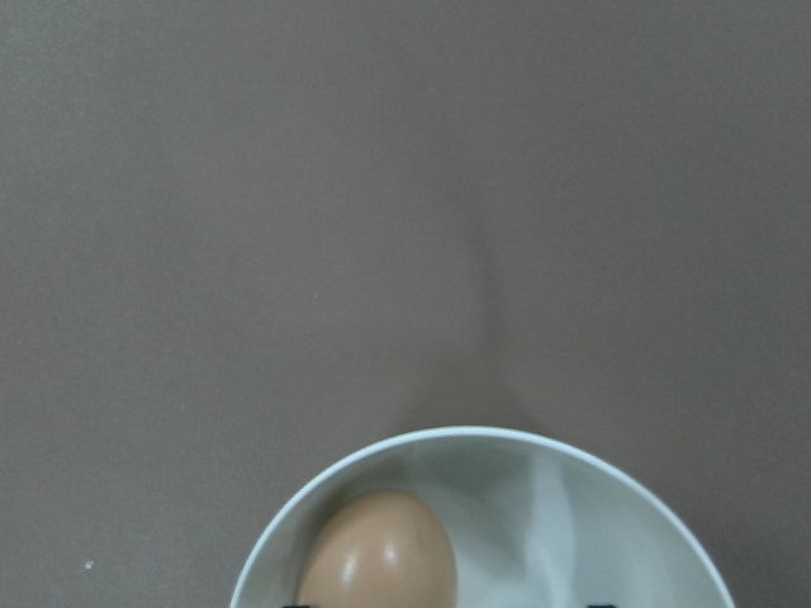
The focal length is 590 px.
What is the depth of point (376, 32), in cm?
17.7
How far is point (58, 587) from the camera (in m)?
0.198
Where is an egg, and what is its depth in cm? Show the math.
Pixel: (382, 554)
Edge pixels: (312, 549), (451, 549)
Size in pixels = 451 - 312 = 139 px
Real size ~ 3.8 cm
Depth = focal length * real size / size in pixels = 590 * 3.8 / 139 = 16.1 cm
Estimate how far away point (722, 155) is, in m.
0.167
